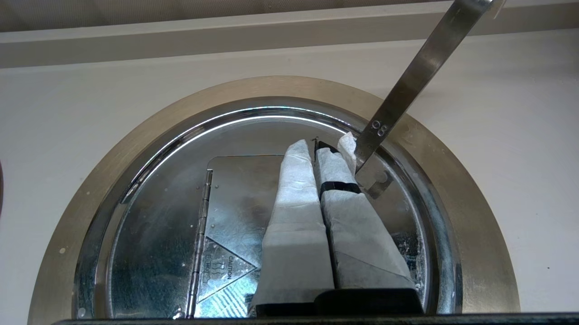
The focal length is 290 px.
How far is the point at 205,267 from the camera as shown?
17.5cm

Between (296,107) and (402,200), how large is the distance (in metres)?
0.106

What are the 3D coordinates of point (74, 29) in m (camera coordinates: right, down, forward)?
(-0.189, -0.117, 0.251)

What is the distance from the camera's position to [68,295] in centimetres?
16.3

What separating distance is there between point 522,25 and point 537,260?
0.213 meters

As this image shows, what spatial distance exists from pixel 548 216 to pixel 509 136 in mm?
65

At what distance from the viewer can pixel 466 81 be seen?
0.252 metres

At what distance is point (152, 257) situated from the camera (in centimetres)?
18.0

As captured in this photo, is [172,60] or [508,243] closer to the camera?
[508,243]

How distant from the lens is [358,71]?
0.258m

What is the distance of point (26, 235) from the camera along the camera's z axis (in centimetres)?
20.1

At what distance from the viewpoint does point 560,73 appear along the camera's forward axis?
0.252m

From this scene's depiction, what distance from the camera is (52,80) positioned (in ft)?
0.870

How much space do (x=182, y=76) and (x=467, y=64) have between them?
25.6 cm

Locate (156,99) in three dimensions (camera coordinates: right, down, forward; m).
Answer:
(-0.119, -0.057, 0.256)

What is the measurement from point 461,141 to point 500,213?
6.0 cm

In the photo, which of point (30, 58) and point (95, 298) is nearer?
point (95, 298)

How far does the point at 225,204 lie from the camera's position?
0.654ft

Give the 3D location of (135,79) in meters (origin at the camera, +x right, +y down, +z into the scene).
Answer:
(-0.142, -0.076, 0.264)

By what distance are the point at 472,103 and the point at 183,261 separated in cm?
25.2
